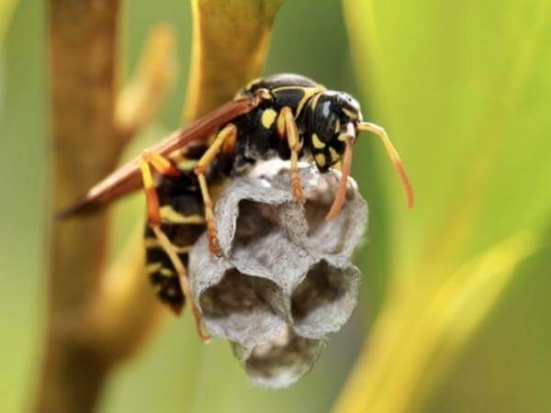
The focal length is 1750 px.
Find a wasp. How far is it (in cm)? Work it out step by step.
Pixel: (230, 153)
Endpoints: (59, 214), (354, 98)
Span in the image = sqrt((354 - 59)**2 + (214 - 98)**2) = 317 px
Physical span ~ 1.9 cm
Depth = focal length * physical span / span in the image = 1750 * 1.9 / 317 = 10.5 cm
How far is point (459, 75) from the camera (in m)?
0.11
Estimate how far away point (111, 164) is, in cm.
10.6
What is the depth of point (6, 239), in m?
0.13
